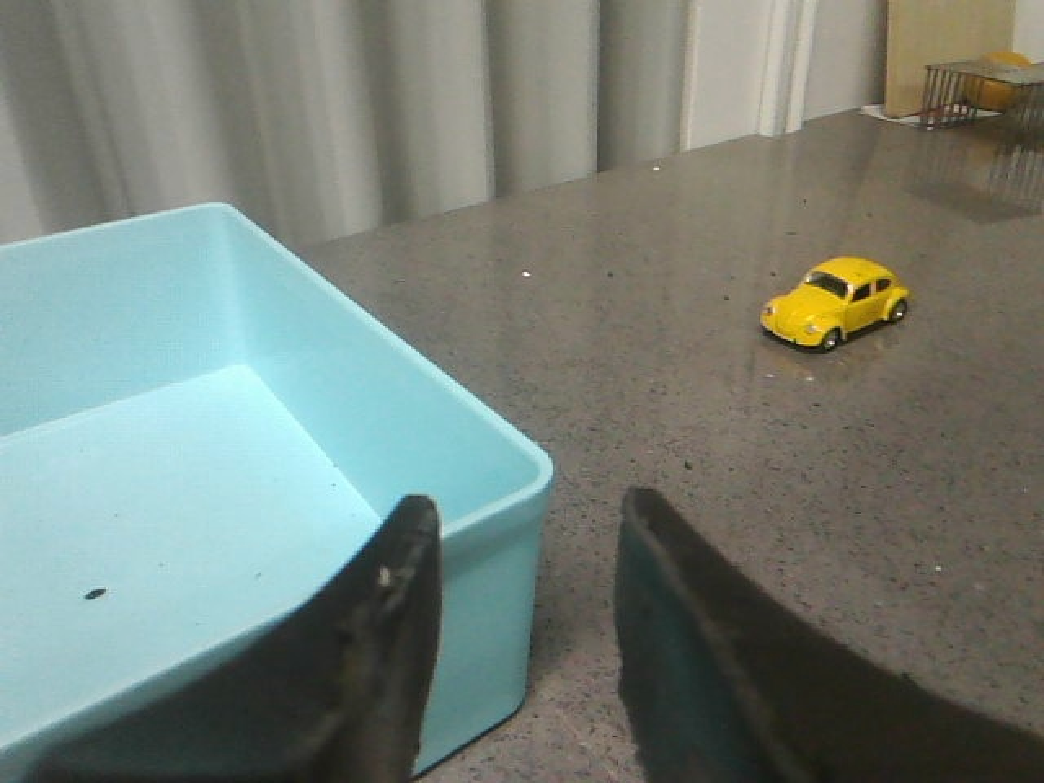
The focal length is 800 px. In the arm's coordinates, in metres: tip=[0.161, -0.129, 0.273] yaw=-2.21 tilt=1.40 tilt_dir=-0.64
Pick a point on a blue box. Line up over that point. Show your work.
Blue box: pixel (216, 424)
Spot straight below the gripper: below the picture
Gap right in the picture ≈ -0.156 m
Gap up in the picture ≈ 0.272 m
Picture right, in the arm's axes = (cos(yaw), sin(yaw)) = (cos(-2.21), sin(-2.21)) = (-0.597, -0.803)
Picture up, in the arm's axes = (-sin(yaw), cos(yaw)) = (0.803, -0.597)
Move = gap right × picture right + gap up × picture up = -0.156 × (-0.597, -0.803) + 0.272 × (0.803, -0.597) = (0.312, -0.037) m
New position = tip + move = (0.161, -0.129) + (0.312, -0.037) = (0.473, -0.166) m
Length of the move = √(0.312² + (-0.037)²) = 0.314 m
Already lined up (within 0.02 m)? 0.314 ≥ 0.02, so no
